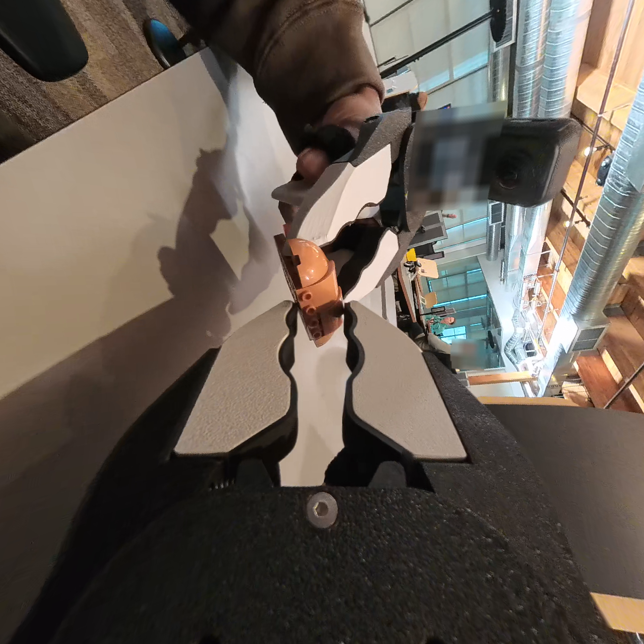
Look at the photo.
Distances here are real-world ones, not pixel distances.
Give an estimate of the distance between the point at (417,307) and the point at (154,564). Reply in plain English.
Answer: The 3D distance between the point at (417,307) and the point at (154,564) comes to 195 inches.
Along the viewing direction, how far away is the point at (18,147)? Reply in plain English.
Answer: The depth of the point at (18,147) is 10 inches.
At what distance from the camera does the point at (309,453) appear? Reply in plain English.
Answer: The camera depth at the point at (309,453) is 10 inches.
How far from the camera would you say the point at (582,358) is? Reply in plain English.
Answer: From the lens, the point at (582,358) is about 190 inches away.
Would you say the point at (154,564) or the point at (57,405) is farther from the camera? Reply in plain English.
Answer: For the point at (154,564) versus the point at (57,405), the deeper object is the point at (57,405).
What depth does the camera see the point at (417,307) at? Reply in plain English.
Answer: Seen from the camera, the point at (417,307) lies at a depth of 185 inches.
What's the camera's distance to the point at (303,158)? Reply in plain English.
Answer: In this image, the depth of the point at (303,158) is roughly 6 inches.
